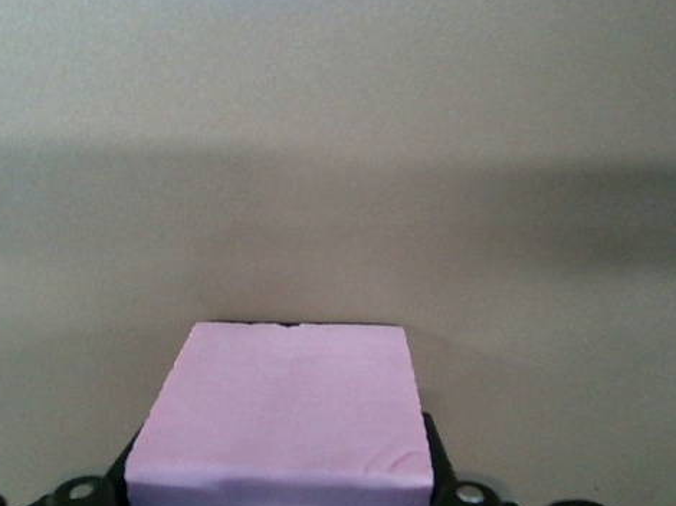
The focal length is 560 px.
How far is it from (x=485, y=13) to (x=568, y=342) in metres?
0.098

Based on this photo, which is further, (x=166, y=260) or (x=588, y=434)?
(x=588, y=434)

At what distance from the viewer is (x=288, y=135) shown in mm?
149

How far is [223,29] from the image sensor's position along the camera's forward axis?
0.461 feet

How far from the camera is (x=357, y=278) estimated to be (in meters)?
0.162

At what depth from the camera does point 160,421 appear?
0.126 meters

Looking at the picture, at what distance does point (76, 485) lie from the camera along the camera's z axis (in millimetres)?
113

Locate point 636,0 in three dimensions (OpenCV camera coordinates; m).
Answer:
(0.075, -0.064, 0.139)

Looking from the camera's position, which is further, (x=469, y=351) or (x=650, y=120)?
(x=469, y=351)

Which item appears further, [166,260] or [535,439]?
[535,439]

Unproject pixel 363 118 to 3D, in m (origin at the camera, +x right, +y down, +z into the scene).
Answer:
(0.007, -0.036, 0.148)

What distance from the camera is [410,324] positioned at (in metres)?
0.167

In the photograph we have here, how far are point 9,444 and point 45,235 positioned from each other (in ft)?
0.245

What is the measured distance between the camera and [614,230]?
0.159 metres

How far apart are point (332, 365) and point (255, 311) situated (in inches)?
1.23

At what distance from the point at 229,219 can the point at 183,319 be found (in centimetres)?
3.5

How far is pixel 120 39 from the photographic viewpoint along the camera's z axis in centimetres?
14.1

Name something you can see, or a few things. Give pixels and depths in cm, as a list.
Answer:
- pale pink block [279,390]: 13.9 cm
